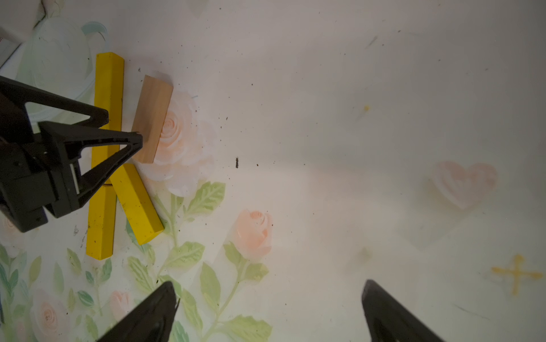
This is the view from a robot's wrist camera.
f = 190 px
Horizontally, the straight stem seen at 101,222 is offset from the gripper to the left.
The TCP, moving up or down in the tool frame to center on the tan block seen at 152,118, needs to go 4.5 centimetres up.
The distance between the lens and the tan block seen at 152,118 is 22.8 centimetres.
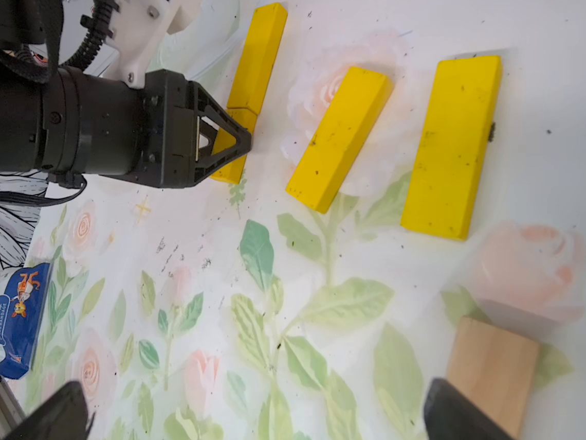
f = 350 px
The TCP, moving up or down in the tool frame to center on the yellow block seen at 263,50, needs to go 5.8 centimetres up.
The distance between the lens and the yellow block seen at 263,50 is 30.0 centimetres.
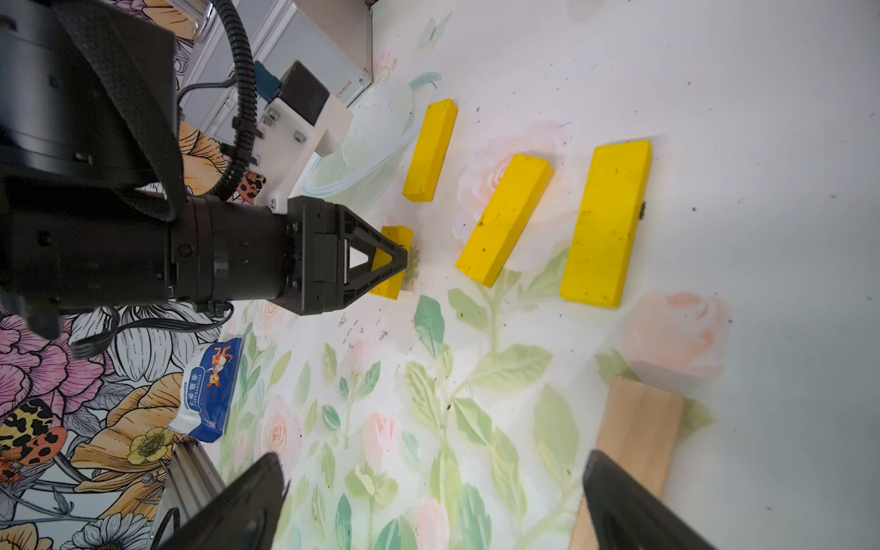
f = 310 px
The distance between the lens and the tan block seen at 638,427 is 14.7 centimetres.
